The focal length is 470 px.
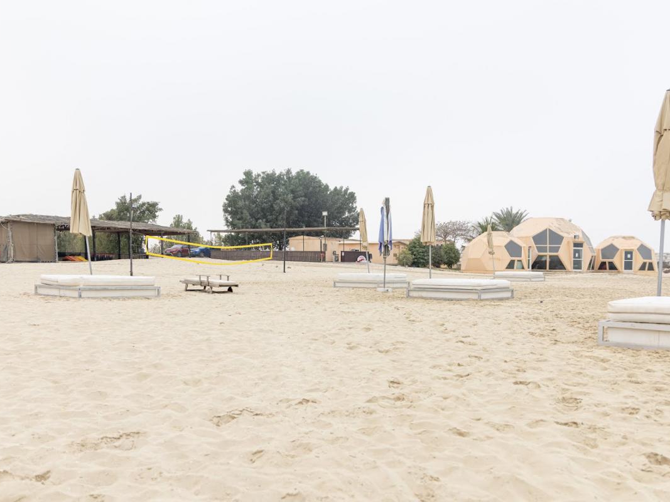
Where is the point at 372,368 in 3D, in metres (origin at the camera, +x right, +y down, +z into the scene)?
(0.35, 1.11, 4.40)

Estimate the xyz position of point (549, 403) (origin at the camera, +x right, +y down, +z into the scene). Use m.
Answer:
(1.55, 1.10, 3.42)

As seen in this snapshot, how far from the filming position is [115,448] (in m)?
2.65

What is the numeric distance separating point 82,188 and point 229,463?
34.7ft

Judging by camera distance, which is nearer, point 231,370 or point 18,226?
point 231,370

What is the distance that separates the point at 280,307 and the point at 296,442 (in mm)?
6064

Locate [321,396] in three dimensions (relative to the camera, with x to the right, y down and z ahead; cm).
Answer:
(-10, 113, 361)

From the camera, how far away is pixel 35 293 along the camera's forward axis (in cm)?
1030

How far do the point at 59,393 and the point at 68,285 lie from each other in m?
7.23

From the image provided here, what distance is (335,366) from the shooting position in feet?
14.7

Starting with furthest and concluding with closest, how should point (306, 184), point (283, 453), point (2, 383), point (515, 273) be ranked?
point (306, 184)
point (515, 273)
point (2, 383)
point (283, 453)

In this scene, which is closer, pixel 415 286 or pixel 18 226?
pixel 415 286

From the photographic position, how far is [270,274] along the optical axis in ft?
68.8

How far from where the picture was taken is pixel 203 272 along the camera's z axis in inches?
831

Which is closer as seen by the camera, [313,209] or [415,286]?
[415,286]

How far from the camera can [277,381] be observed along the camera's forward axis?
3.99m

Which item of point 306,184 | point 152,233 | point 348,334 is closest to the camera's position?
point 348,334

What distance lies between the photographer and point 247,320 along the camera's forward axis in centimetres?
714

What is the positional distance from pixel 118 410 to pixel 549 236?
3056 centimetres

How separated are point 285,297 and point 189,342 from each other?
220 inches

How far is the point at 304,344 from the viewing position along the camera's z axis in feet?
17.8

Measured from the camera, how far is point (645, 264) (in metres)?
31.1

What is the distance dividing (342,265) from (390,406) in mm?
25043
